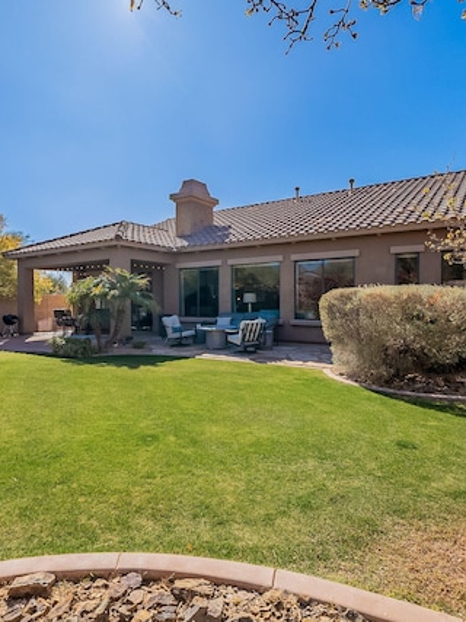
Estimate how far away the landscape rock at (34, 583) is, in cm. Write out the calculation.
Opposite edges: (7, 586), (55, 581)
Actual size ≈ 28.8 cm
Size in the image = √((55 - 7)² + (586 - 581)²) = 48 px
Focal length ≈ 420 px
Depth = focal length × actual size / size in the image = 420 × 28.8 / 48 = 252.0 cm
